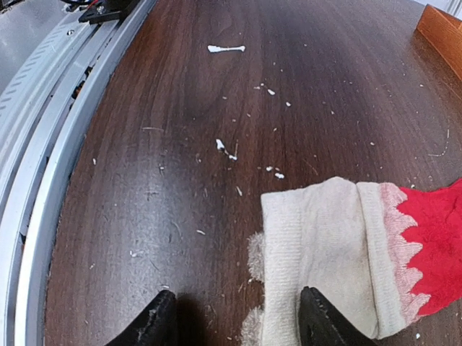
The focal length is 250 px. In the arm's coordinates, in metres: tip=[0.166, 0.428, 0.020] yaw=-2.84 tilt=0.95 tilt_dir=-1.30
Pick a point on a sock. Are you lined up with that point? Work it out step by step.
Sock: pixel (377, 246)
Going straight down, the gripper lands at: (237, 302)
Offset right in the picture: about 0.064 m
Offset up in the picture: about 0.018 m
Picture right, in the arm's axes = (cos(yaw), sin(yaw)) = (cos(-2.84), sin(-2.84)) = (-0.955, -0.297)
Picture up, in the arm's axes = (-sin(yaw), cos(yaw)) = (0.297, -0.955)
Move = offset right * picture right + offset up * picture up = 0.064 * (-0.955, -0.297) + 0.018 * (0.297, -0.955) = (-0.056, -0.036) m
New position = tip + move = (0.166, 0.428) + (-0.056, -0.036) = (0.110, 0.392) m
Length of the move = sqrt((-0.056)^2 + (-0.036)^2) = 0.067 m
Lined up (within 0.02 m)? 0.067 >= 0.02, so no
